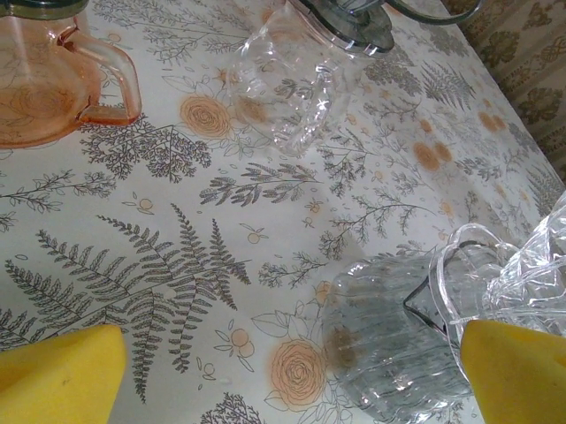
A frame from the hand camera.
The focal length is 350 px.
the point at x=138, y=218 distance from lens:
8 inches
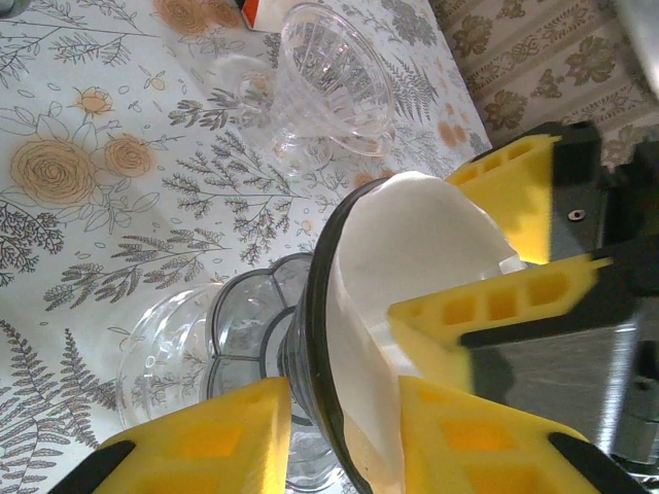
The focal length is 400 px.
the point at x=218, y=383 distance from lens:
6 inches
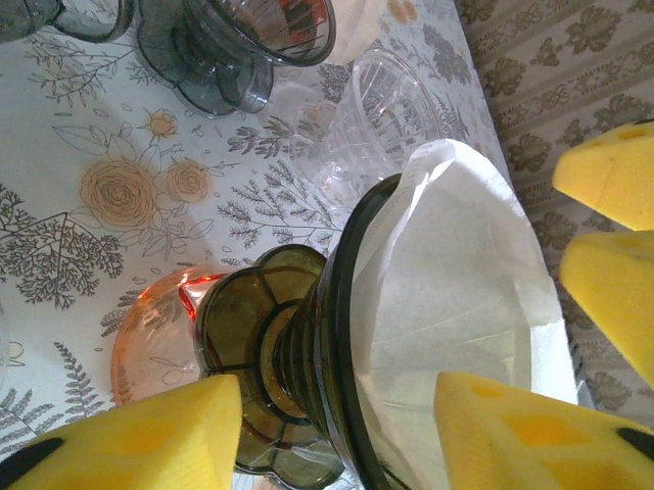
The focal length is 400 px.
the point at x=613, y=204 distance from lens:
6 inches
